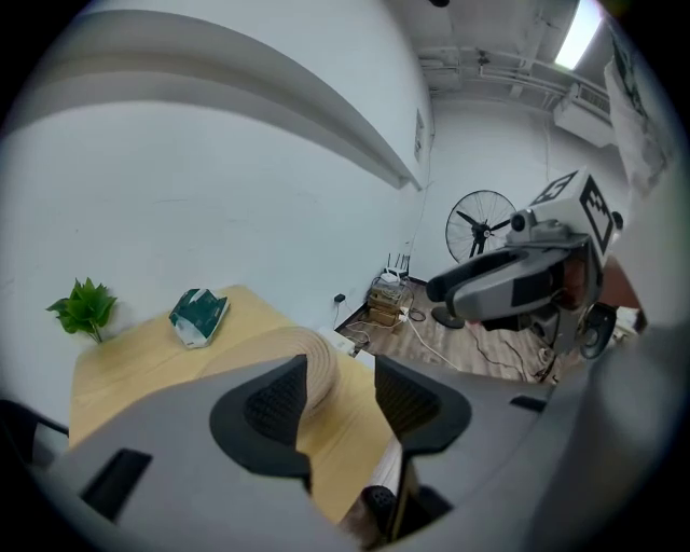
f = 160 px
estimated depth of pixel (337, 139) = 710 mm
estimated 3D distance, pixel (337, 139) to the box at (335, 340) = 1174 mm
range to pixel (405, 235) = 2241 mm
which farther pixel (210, 202) or the box at (335, 340) = the box at (335, 340)
depth of pixel (307, 230) = 763 mm
depth at pixel (465, 224) = 1324 mm
sensor-to-pixel (319, 305) distance = 1041 mm
